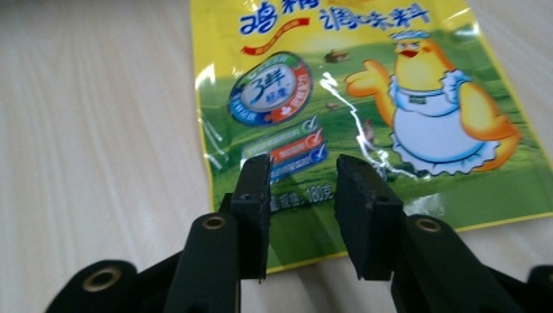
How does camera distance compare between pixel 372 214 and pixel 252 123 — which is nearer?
pixel 372 214

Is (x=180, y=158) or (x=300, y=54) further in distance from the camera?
(x=180, y=158)

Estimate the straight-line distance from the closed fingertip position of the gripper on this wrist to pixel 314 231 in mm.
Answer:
25

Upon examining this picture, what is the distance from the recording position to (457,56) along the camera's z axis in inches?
4.53

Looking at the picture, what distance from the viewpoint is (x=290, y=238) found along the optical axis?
11.1cm

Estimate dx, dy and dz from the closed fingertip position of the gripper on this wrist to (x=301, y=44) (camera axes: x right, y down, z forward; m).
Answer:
(0.002, -0.053, 0.006)

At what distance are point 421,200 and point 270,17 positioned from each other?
0.342 ft

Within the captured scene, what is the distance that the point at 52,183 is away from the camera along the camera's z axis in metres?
0.140

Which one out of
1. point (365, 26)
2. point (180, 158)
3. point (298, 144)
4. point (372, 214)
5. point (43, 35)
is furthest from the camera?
point (43, 35)

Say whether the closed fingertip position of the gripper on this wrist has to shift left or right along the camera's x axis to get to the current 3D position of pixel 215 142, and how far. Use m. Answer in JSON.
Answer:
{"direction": "left", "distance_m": 0.036}

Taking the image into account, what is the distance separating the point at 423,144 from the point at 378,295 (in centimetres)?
6.1

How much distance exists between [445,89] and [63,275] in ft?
0.561

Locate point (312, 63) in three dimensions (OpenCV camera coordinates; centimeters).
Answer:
(1.4, -3.7, 11.2)

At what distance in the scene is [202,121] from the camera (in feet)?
0.467

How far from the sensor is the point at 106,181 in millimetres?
139

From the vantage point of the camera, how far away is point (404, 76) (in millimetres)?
103

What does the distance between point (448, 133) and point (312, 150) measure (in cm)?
4.7

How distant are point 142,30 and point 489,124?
0.198 m

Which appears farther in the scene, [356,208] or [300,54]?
[300,54]

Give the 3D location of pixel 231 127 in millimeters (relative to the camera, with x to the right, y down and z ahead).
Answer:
(-17, -11, 110)

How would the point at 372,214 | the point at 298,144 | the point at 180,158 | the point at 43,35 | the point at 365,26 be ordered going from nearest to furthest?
1. the point at 372,214
2. the point at 298,144
3. the point at 365,26
4. the point at 180,158
5. the point at 43,35

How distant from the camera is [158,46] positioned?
177 millimetres

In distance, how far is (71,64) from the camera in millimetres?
175

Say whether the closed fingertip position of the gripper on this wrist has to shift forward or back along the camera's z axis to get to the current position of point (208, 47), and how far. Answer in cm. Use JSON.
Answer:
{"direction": "forward", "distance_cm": 2.6}

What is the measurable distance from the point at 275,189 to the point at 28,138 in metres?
0.146

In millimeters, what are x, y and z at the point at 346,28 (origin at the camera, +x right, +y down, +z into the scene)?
(30, -55, 121)

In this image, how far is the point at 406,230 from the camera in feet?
0.208
